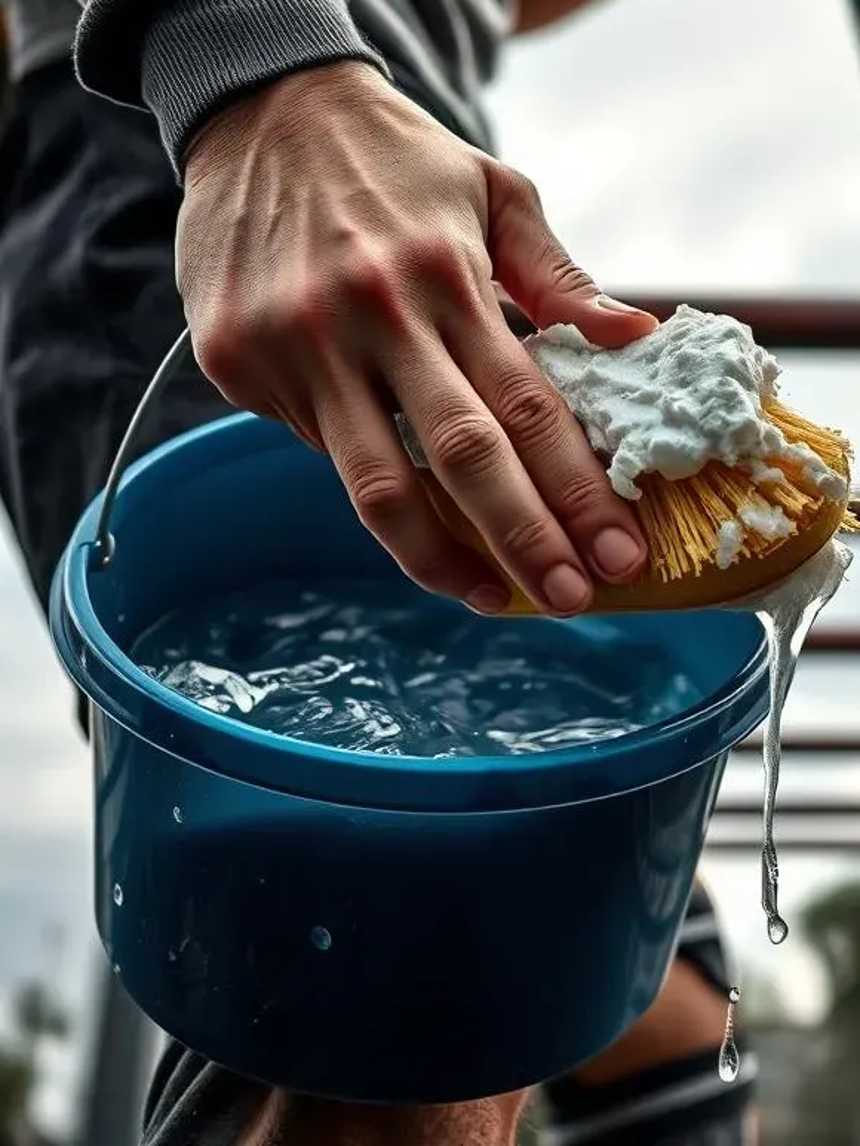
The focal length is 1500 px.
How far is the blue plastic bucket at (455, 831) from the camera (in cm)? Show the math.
Endpoints: (49, 620), (695, 882)
Real size ≈ 24.1 cm
Size in pixels = √((695 − 49)² + (882 − 620)²) = 697 px
Depth = focal length × real size / size in pixels = 1500 × 24.1 / 697 = 51.9 cm
